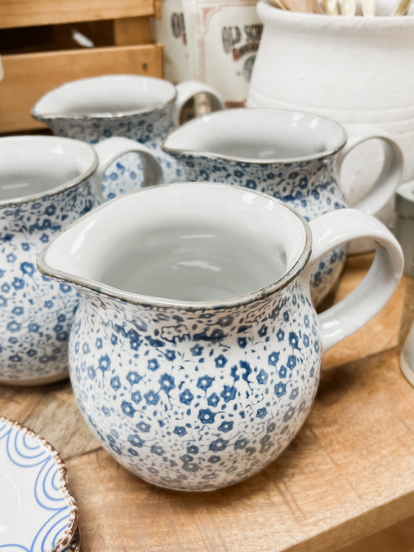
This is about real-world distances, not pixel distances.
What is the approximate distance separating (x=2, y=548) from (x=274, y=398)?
0.21 metres

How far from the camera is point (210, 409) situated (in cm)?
38

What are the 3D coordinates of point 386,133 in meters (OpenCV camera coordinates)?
(0.18, -0.14, 0.59)

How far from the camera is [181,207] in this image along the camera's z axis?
49 centimetres

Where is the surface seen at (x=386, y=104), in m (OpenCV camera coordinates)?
(0.19, -0.18, 0.65)

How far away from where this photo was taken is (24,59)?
0.76m

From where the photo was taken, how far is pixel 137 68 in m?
0.81

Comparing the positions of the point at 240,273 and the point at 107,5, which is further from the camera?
the point at 107,5

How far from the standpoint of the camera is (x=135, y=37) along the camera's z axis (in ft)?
2.65

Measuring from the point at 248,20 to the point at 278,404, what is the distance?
0.61 meters

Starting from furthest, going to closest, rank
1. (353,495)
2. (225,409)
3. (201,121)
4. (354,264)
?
(354,264), (201,121), (353,495), (225,409)

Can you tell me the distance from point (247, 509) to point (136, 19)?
0.63 metres

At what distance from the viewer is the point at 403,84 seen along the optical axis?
25.3 inches

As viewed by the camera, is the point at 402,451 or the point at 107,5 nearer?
the point at 402,451

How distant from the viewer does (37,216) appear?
48 centimetres

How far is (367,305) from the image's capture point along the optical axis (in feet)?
1.63

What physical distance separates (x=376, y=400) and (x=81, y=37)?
2.18 ft

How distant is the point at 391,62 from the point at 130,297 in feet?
1.44

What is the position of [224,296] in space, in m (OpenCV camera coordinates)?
(0.02, 0.02, 0.53)

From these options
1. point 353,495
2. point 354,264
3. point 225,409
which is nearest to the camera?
point 225,409

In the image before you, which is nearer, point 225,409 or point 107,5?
point 225,409

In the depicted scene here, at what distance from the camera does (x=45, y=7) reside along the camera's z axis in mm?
740

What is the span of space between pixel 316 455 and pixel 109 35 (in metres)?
0.63
